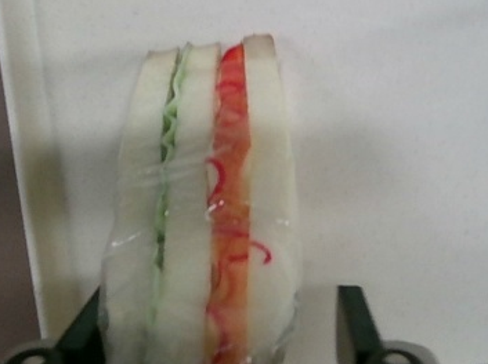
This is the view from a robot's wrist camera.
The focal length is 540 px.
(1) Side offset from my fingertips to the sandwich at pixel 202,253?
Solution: 6 millimeters left
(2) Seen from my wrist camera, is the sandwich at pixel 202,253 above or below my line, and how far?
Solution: 25 millimeters up
